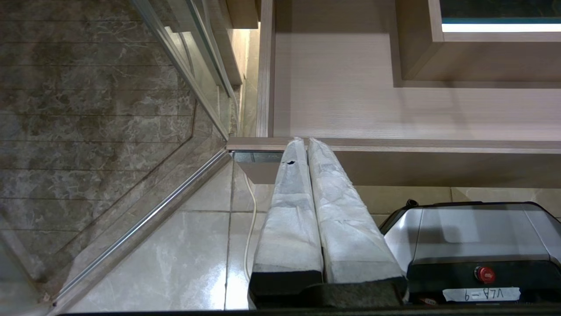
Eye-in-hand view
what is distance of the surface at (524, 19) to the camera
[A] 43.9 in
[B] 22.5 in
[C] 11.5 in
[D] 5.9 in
B
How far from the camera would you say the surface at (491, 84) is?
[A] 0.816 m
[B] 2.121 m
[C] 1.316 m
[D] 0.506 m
D
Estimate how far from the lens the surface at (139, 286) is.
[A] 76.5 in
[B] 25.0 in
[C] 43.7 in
B
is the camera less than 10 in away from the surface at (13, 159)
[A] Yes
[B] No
B
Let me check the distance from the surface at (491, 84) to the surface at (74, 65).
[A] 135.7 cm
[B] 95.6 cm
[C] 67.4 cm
B
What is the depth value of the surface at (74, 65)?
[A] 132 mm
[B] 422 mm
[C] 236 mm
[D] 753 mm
D
